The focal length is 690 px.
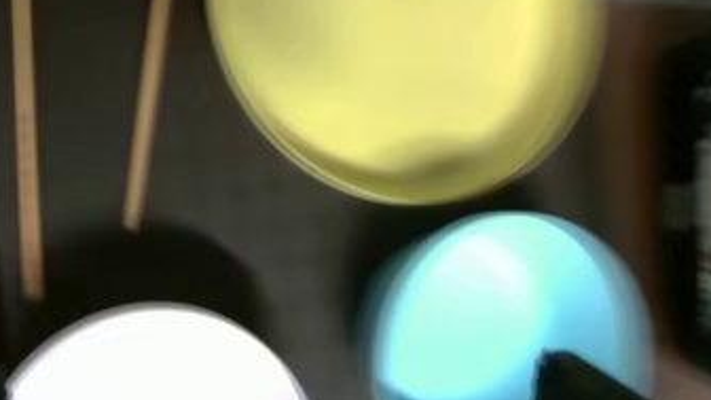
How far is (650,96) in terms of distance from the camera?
0.384m

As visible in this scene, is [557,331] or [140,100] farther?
[557,331]

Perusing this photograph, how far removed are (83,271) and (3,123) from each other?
68mm

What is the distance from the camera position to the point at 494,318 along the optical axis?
34.4 cm

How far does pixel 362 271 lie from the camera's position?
32.0 cm

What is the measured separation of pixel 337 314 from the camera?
0.316 meters

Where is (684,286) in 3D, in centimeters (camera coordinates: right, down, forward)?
(16.6, 4.3, 38.0)

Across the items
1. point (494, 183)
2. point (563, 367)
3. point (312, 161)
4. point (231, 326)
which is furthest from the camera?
point (494, 183)

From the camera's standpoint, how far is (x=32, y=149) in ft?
0.849

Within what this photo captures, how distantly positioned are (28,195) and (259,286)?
104 millimetres

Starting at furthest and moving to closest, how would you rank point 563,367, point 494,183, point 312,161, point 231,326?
1. point 494,183
2. point 312,161
3. point 231,326
4. point 563,367

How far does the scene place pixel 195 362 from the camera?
0.277 m

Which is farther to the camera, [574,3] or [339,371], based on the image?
[574,3]

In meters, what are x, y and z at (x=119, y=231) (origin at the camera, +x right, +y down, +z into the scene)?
(-0.098, 0.013, 0.275)

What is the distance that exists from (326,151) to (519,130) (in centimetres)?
9.8

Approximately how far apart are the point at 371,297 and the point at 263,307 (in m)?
0.051

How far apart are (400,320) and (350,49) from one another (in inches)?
4.96

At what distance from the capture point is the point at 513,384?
347 mm

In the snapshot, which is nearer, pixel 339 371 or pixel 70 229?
pixel 70 229

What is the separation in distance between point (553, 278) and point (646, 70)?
0.133 metres

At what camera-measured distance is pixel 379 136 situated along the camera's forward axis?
1.048 ft

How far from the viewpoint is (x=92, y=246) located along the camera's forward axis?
27.1 centimetres

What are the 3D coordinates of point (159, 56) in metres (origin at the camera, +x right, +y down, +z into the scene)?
(-0.083, -0.061, 0.279)
